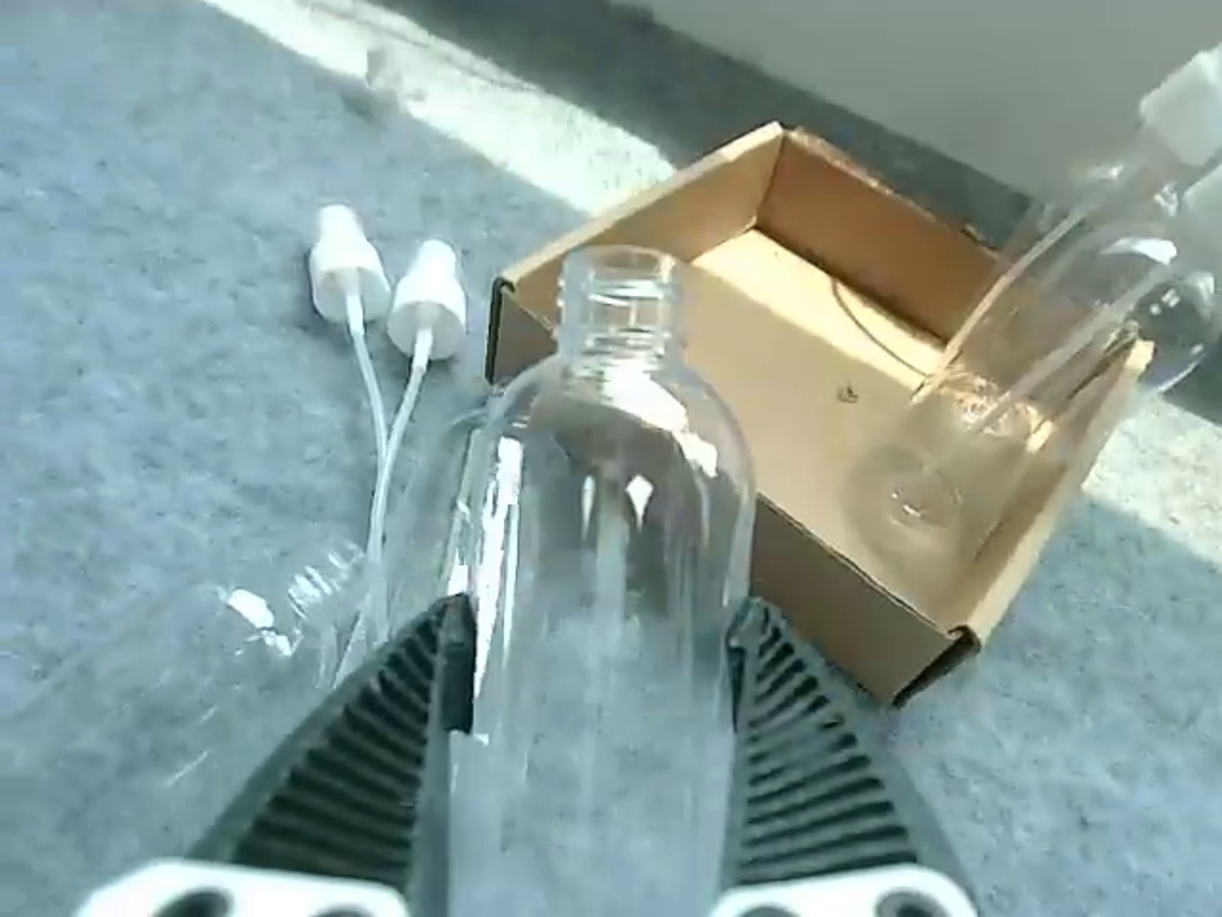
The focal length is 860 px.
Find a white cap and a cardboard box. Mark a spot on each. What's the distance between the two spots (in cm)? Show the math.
White cap: at (340, 253), depth ≈ 26.4 cm
Cardboard box: at (829, 287), depth ≈ 33.1 cm
Difference in the image plane ≈ 16.5 cm
Depth difference = 33.1 - 26.4 = 6.7 cm
Distance = sqrt(difference in the image plane^2 + depth difference^2) = sqrt(16.5^2 + 6.7^2) = 17.8 cm
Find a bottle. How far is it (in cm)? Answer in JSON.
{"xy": [613, 491], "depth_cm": 12.3}
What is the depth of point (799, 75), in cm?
43.3
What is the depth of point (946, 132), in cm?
41.5
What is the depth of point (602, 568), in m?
0.123
